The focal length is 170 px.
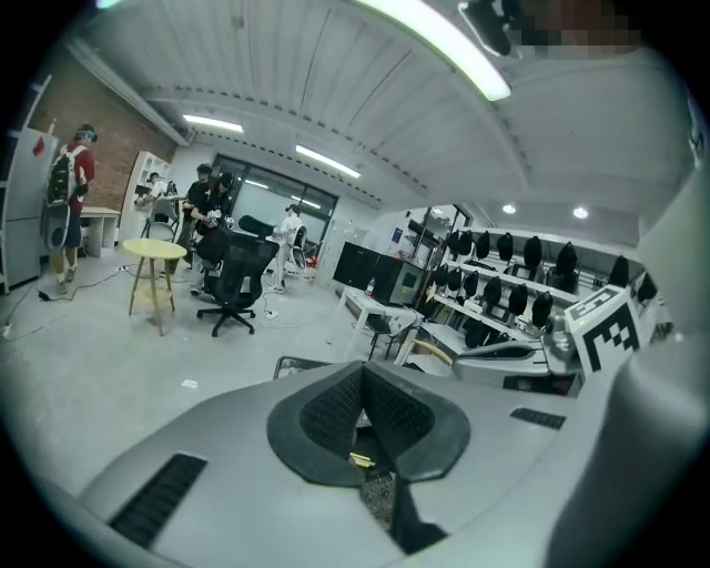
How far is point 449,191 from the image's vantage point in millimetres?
2661

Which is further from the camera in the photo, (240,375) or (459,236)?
(459,236)

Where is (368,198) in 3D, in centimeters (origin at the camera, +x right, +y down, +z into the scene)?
(27.7, -234.6, 439.7)

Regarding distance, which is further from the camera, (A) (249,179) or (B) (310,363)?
(A) (249,179)

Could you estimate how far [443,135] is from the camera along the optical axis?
1504 mm

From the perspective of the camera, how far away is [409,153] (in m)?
2.108

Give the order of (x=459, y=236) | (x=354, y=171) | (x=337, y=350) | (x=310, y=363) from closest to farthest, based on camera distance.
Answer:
(x=310, y=363), (x=459, y=236), (x=337, y=350), (x=354, y=171)

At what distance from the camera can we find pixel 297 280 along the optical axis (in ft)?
13.300

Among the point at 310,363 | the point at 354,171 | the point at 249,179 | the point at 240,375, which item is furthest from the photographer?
the point at 249,179

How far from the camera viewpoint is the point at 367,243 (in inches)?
188.42

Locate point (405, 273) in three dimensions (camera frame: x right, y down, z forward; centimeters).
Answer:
(44.6, -7.8, 157.1)

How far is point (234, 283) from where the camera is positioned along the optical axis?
1.287m

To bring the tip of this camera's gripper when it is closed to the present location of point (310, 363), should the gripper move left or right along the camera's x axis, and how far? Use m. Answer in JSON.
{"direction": "left", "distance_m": 0.208}

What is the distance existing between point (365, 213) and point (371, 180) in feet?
3.930

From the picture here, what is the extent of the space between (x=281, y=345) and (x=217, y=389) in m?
0.780

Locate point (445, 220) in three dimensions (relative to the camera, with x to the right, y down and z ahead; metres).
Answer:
(3.389, -2.414, 5.933)

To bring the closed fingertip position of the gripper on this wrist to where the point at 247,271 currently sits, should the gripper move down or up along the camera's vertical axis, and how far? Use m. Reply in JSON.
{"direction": "up", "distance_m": 0.146}

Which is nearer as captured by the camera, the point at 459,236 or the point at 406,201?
the point at 459,236

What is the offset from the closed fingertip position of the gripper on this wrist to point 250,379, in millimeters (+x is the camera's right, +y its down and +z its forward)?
(-839, 701, 929)

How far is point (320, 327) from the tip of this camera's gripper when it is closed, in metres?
2.271

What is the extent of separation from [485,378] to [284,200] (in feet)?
15.854

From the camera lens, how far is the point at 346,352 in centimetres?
154.4

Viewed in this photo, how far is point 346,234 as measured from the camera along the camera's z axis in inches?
162.29

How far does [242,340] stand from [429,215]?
20.939 ft

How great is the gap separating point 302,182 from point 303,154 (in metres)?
0.907

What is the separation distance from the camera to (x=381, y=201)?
4.514m

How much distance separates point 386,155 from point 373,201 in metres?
2.109
